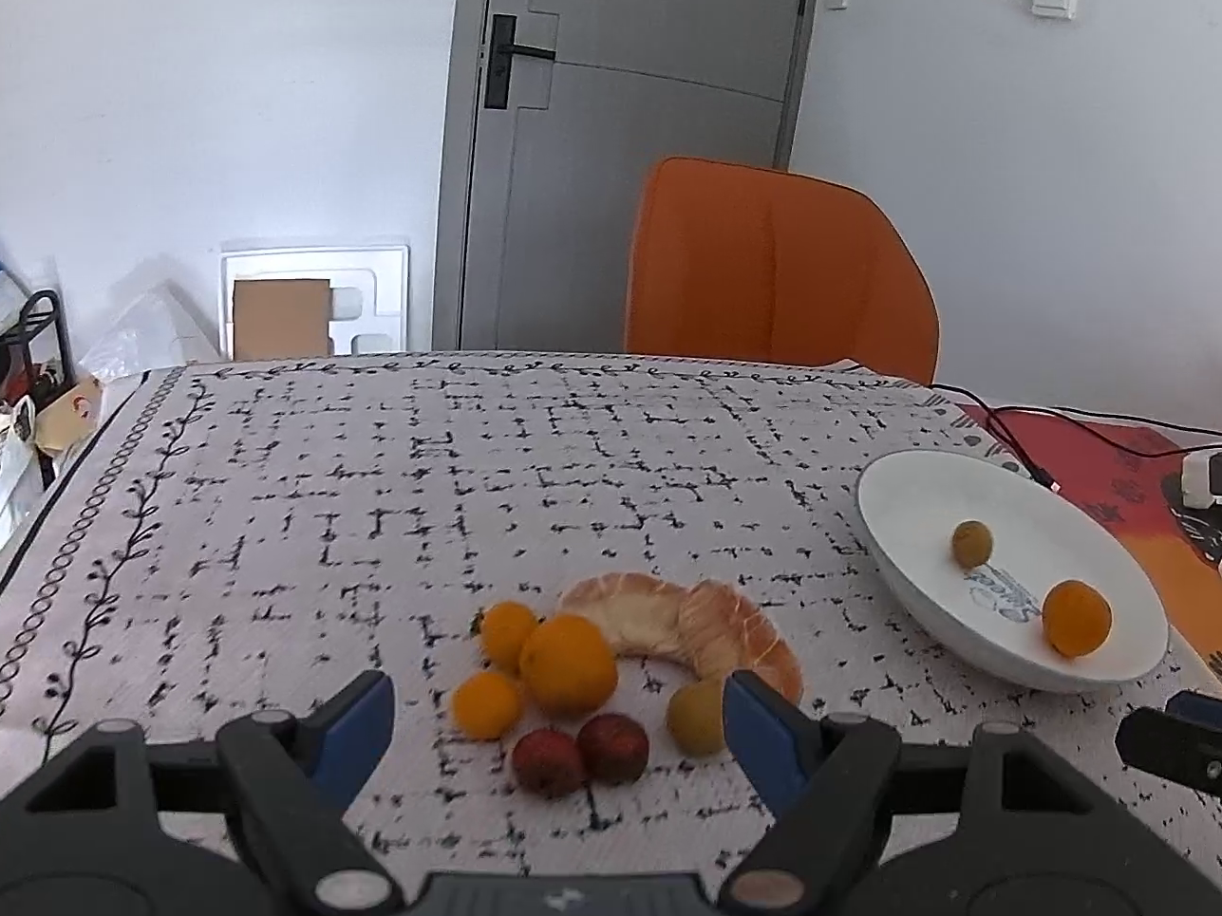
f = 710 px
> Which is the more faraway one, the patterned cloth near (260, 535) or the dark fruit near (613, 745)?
The patterned cloth.
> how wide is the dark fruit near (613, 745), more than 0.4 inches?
Yes.
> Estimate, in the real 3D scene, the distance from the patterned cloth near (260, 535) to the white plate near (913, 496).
Approx. 13.5 inches.
